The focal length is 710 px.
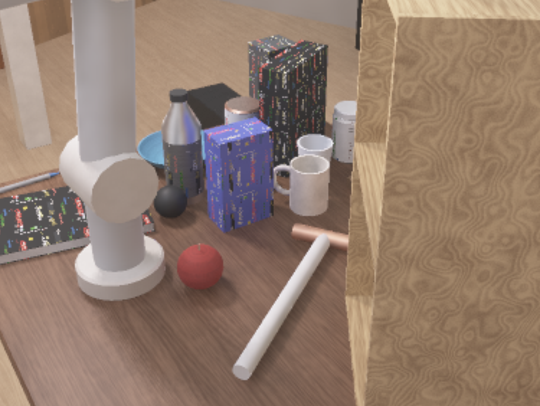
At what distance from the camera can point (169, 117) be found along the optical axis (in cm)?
121.2

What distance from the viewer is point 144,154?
1.403 m

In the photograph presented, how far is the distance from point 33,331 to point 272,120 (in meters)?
0.546

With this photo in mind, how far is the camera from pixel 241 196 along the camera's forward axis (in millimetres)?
1194

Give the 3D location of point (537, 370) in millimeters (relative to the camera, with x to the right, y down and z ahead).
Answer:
(290, 182, 757)

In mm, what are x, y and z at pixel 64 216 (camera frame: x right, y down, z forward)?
(-340, 21, 1227)

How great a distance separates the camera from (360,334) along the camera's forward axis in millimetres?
988

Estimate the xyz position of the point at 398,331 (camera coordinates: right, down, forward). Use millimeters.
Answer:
(132, 132, 730)

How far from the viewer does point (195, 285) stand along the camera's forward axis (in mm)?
1064

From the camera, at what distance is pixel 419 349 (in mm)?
742

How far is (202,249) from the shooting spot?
106.9 cm

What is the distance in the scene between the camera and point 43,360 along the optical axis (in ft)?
3.204

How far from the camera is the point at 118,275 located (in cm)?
106.6
